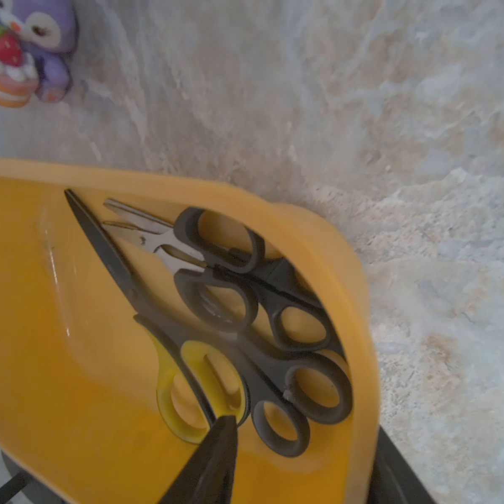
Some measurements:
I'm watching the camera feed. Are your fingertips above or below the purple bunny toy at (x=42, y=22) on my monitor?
Below.
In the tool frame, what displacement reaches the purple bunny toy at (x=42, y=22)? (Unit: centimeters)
left 11.9, up 12.4, forward 10.2
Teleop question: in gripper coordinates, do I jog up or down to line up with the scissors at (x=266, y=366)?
down
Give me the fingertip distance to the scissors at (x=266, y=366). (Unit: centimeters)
5.7
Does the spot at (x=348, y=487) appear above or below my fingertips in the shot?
Below.
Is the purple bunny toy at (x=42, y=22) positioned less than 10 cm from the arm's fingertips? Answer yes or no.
No.
